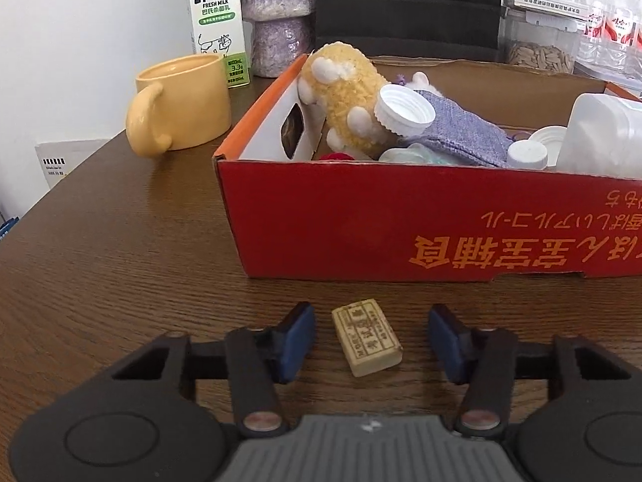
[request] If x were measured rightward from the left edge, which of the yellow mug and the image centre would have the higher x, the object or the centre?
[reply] the centre
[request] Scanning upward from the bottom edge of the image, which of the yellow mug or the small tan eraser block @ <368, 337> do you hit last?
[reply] the yellow mug
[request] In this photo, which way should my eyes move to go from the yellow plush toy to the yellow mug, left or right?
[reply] left
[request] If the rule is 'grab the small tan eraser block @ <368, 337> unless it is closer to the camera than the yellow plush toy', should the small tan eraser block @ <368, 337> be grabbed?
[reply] no
